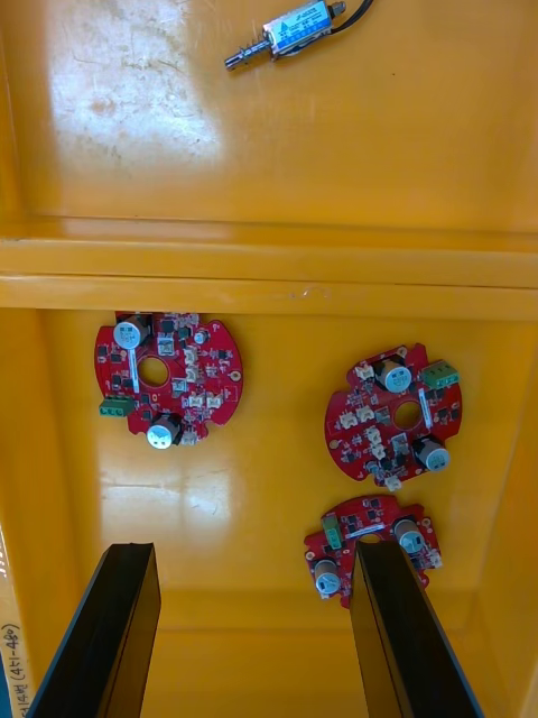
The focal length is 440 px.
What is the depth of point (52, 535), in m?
0.281
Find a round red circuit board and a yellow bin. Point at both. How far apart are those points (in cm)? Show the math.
Round red circuit board: at (363, 430), depth ~ 27.0 cm
Yellow bin: at (409, 171), depth ~ 23.5 cm
Offset in the image plane ~ 14.6 cm
Depth offset = 27.0 - 23.5 = 3.5 cm
Total distance = sqrt(offset in the image plane**2 + depth offset**2) = sqrt(14.6**2 + 3.5**2) = 15.0 cm
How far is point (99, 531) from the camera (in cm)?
31.1
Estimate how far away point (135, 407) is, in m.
0.270
